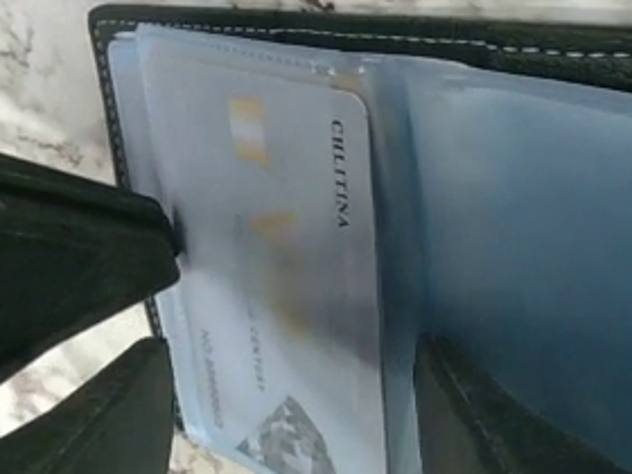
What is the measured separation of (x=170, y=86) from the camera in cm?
16.3

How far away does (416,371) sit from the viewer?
141mm

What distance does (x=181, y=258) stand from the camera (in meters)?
0.182

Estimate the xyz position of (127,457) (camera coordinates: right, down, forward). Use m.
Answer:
(-0.023, 0.027, 0.110)

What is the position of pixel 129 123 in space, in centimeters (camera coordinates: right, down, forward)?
(-3.8, -2.3, 18.3)

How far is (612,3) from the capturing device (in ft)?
0.350

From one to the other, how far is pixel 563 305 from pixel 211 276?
3.06 inches

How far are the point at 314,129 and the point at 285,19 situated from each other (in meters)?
0.021

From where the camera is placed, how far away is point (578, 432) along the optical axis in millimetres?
129

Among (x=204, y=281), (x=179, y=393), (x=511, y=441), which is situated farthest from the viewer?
(x=179, y=393)

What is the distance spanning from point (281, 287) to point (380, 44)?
0.051 m

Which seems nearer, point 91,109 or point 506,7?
point 506,7

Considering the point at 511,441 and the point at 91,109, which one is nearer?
the point at 511,441

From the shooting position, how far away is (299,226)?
152 mm

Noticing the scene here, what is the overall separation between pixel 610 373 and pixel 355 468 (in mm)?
63

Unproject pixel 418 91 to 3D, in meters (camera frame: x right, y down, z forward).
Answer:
(0.015, -0.021, 0.127)

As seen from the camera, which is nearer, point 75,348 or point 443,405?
point 443,405

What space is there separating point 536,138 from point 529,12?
0.017m

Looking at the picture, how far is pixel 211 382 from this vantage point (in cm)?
19.3

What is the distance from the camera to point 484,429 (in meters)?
0.098

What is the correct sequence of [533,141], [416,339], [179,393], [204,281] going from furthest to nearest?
[179,393]
[204,281]
[416,339]
[533,141]

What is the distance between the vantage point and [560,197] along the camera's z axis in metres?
0.117

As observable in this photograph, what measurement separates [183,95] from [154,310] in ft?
0.223
